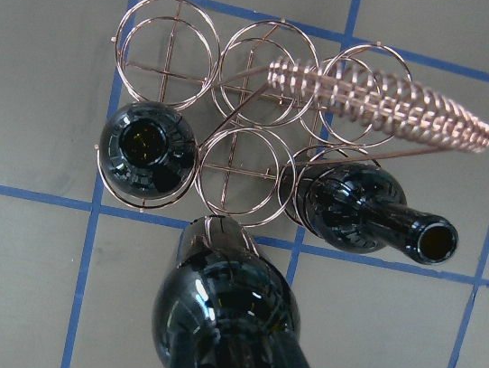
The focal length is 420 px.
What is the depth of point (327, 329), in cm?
51.2
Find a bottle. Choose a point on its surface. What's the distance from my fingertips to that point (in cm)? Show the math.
Where the fingertips would meet: at (234, 357), depth ≈ 16.0 cm
Bottle: at (155, 172), depth ≈ 28.9 cm
Forward = object depth − fingertip depth = 28.9 − 16.0 = 12.9 cm
Right of the fingertips ≈ -4.6 cm
Down from the fingertips ≈ -8.0 cm
Straight-line distance = √(forward² + right² + down²) = √(12.9² + (-4.6)² + (-8.0)²) = 15.9 cm
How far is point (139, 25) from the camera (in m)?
0.440
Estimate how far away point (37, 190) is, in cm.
45.8
